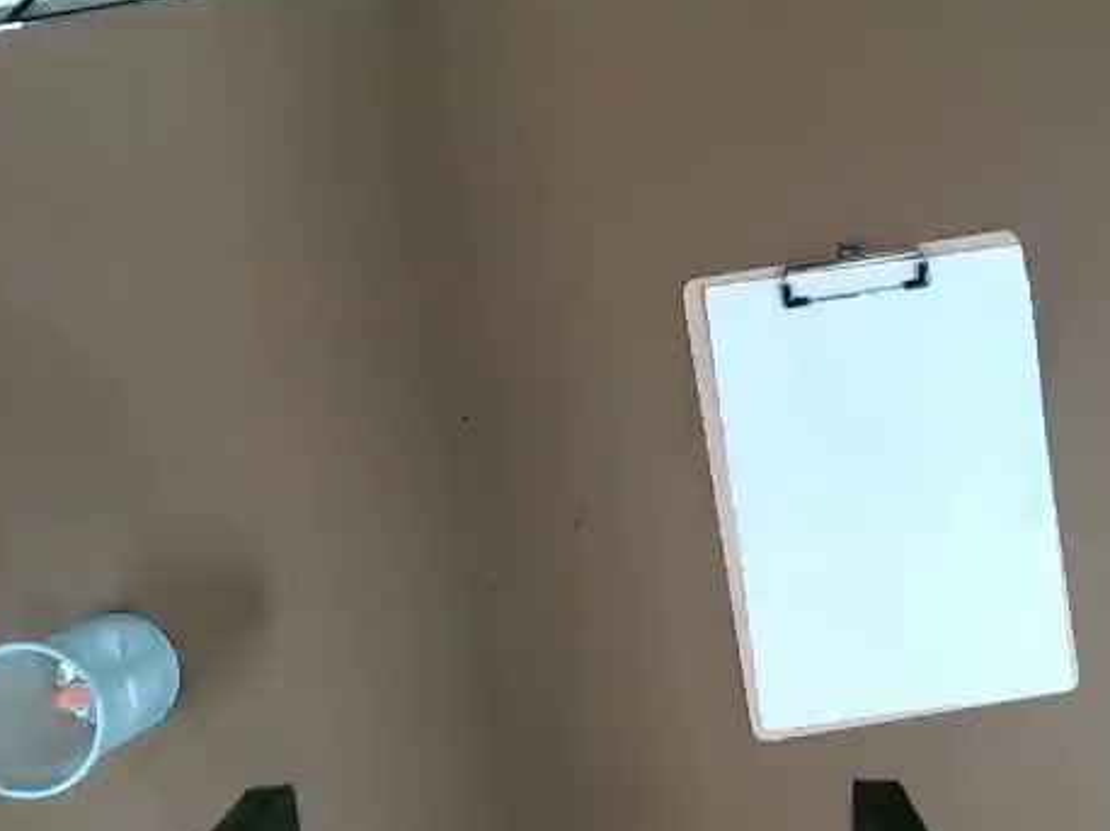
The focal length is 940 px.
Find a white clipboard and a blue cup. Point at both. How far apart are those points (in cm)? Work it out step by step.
White clipboard: pixel (888, 493), depth ≈ 62.1 cm
Blue cup: pixel (52, 711), depth ≈ 58.0 cm
Offset in the image plane ≈ 54.7 cm
Depth offset = 62.1 - 58.0 = 4.1 cm
Distance = √(offset in the image plane² + depth offset²) = √(54.7² + 4.1²) = 54.9 cm
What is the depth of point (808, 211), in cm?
61.6
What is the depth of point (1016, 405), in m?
0.62
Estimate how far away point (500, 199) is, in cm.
61.5
